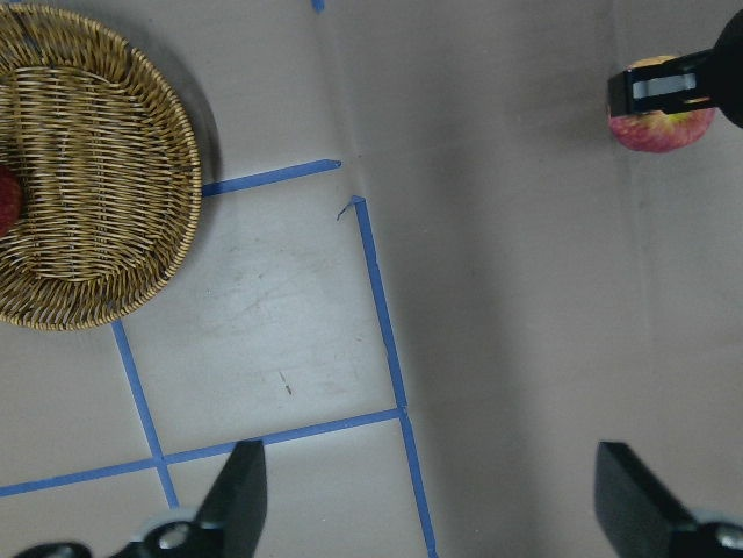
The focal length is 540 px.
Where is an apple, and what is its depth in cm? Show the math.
Location: (12, 198)
Edge pixels: (11, 171), (11, 227)
Span in pixels = 227 - 171 = 56 px
Actual span ≈ 4.5 cm
Depth = focal length * actual span / span in pixels = 540 * 4.5 / 56 = 43.4 cm
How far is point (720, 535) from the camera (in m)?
0.096
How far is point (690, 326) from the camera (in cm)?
50.8
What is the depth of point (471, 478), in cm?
53.6
